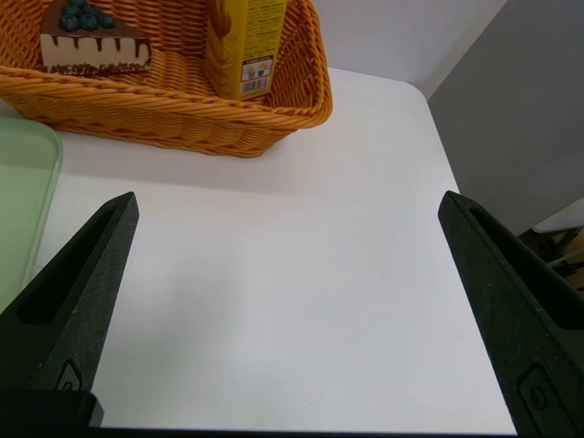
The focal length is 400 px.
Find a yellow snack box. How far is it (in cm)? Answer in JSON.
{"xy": [246, 20], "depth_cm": 32.4}
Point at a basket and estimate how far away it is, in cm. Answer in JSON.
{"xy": [156, 107], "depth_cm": 28.3}
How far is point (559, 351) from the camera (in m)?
0.069
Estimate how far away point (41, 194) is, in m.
0.315
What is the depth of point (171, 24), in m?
0.411
